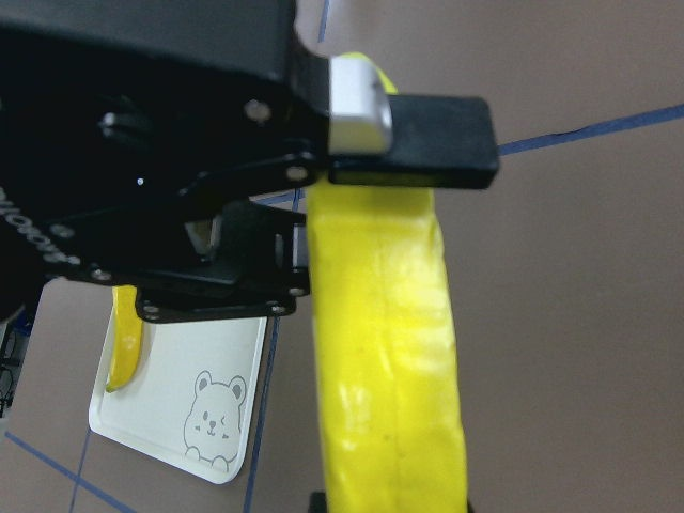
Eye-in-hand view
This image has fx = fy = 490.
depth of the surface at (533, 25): 41 cm.
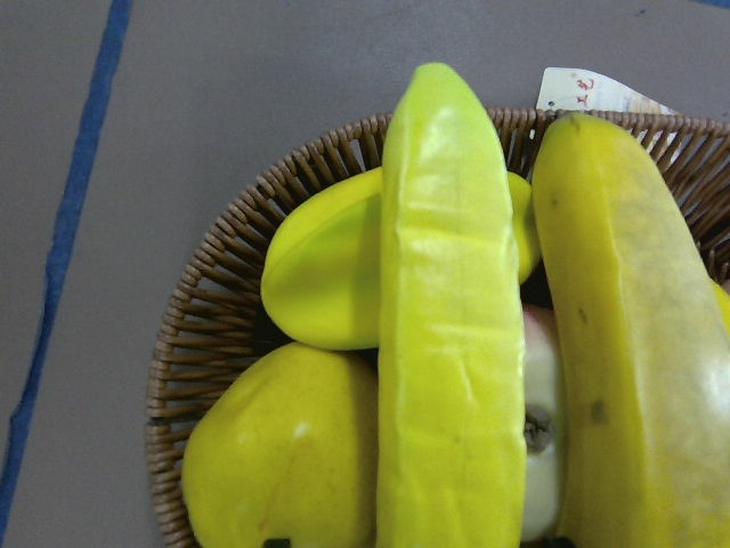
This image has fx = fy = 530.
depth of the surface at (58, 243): 23 cm.
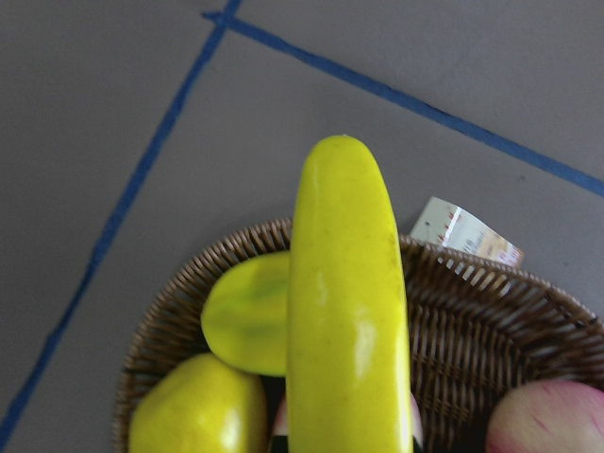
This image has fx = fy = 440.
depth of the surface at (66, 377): 29 cm.
